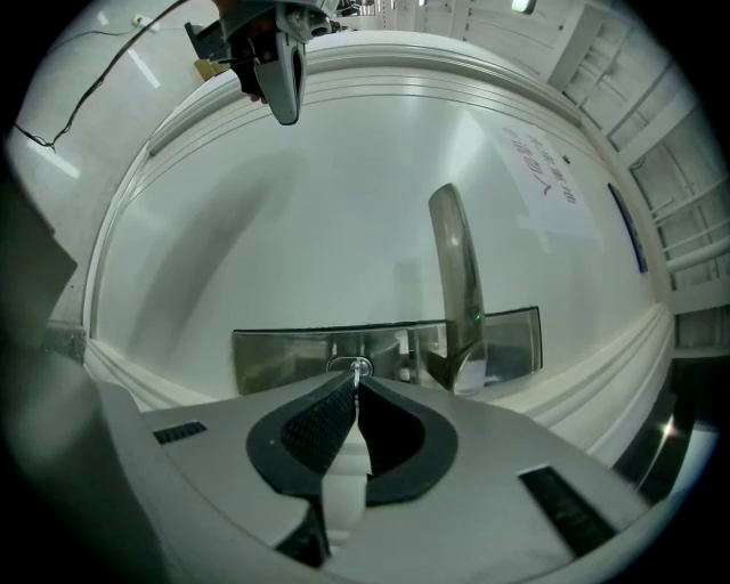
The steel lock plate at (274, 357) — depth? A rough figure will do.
14 cm.
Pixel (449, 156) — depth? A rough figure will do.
19 cm.
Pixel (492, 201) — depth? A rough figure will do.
17 cm.
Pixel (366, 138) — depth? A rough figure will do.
21 cm.
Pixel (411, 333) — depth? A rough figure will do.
14 cm.
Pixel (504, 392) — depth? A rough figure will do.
12 cm.
